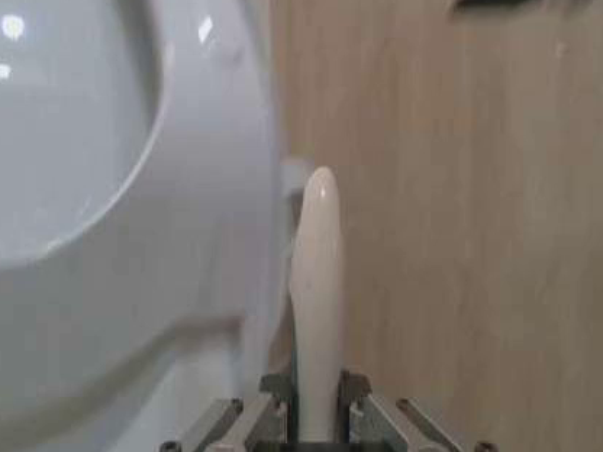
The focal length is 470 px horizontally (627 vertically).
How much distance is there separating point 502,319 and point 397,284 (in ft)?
0.478

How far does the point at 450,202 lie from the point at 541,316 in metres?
0.146

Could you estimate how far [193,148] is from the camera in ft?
0.997

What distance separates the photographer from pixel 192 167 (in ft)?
0.985

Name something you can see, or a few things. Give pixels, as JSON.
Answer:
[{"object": "white handle", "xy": [316, 280]}]

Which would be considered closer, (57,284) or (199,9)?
(57,284)

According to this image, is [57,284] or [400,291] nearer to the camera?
[57,284]

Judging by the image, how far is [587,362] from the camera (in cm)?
45.5

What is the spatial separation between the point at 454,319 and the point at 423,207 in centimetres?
11.3

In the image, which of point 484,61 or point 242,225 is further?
point 484,61

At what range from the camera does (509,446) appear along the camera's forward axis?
508 mm

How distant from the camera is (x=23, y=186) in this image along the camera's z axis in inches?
11.97

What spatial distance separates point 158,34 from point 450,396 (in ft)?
1.461

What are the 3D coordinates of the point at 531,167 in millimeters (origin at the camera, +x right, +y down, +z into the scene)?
(244, -47, 506)

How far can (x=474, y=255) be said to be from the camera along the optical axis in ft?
1.806

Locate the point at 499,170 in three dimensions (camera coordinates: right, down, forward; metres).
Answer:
(0.221, -0.047, 0.533)

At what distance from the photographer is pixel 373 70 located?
0.683 meters

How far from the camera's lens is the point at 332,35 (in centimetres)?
74.8
